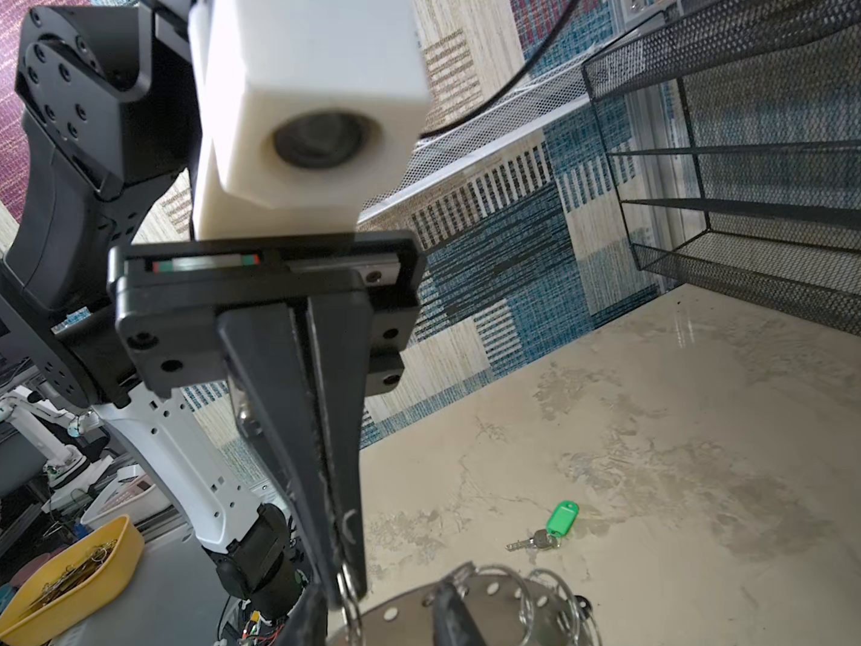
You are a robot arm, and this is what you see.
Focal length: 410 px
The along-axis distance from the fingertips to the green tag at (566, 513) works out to 11 inches.
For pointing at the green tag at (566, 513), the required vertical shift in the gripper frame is down.
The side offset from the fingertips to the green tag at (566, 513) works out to 8 inches to the right.
